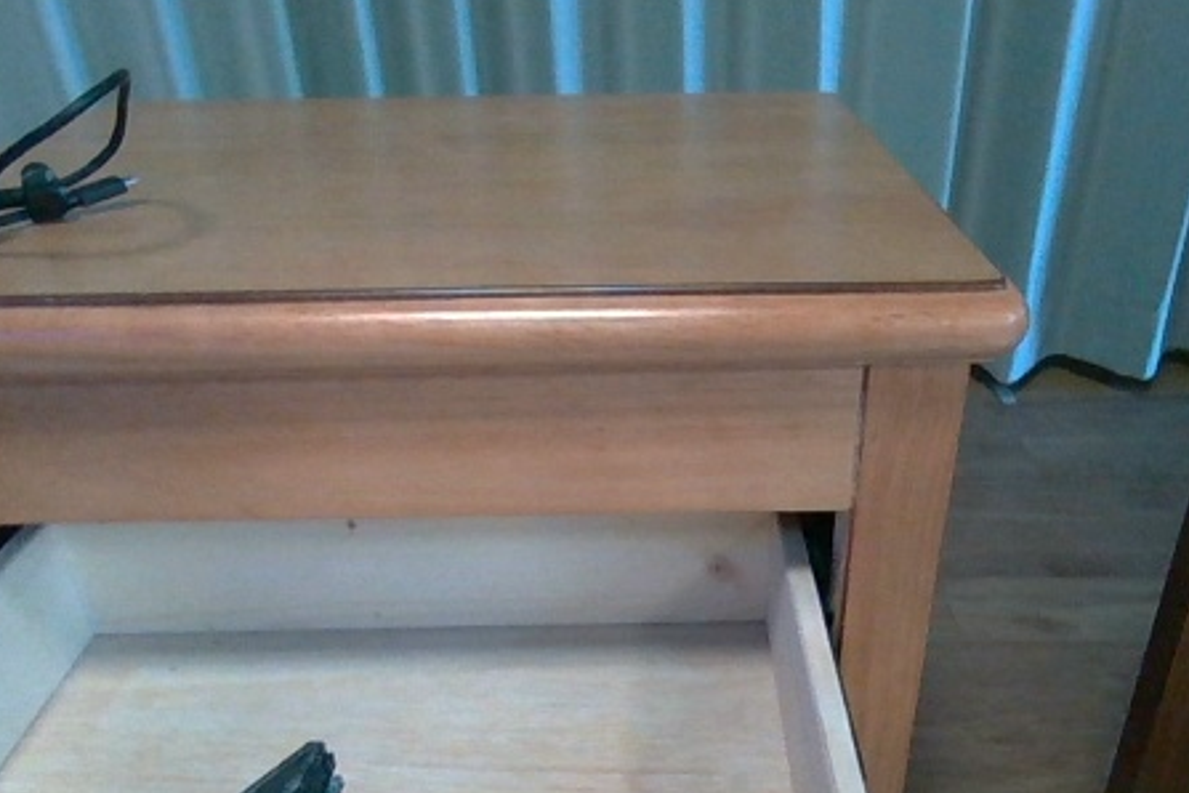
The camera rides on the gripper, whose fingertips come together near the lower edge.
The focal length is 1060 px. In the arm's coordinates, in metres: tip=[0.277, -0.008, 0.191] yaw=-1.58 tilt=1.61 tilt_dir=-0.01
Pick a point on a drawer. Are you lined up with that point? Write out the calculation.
Drawer: pixel (477, 789)
Spot straight below the gripper: below the picture
Error right in the picture ≈ -0.093 m
Error up in the picture ≈ 0.258 m
Picture right, in the arm's axes = (cos(yaw), sin(yaw)) = (cos(-1.58), sin(-1.58)) = (-0.009, -1.000)
Picture up, in the arm's axes = (-sin(yaw), cos(yaw)) = (1.000, -0.009)
Move = error right * picture right + error up * picture up = -0.093 * (-0.009, -1.000) + 0.258 * (1.000, -0.009) = (0.259, 0.091) m
New position = tip + move = (0.277, -0.008) + (0.259, 0.091) = (0.536, 0.083) m
Length of the move = sqrt(0.259^2 + 0.091^2) = 0.275 m
Lined up (within 0.02 m)? 0.275 >= 0.02, so no
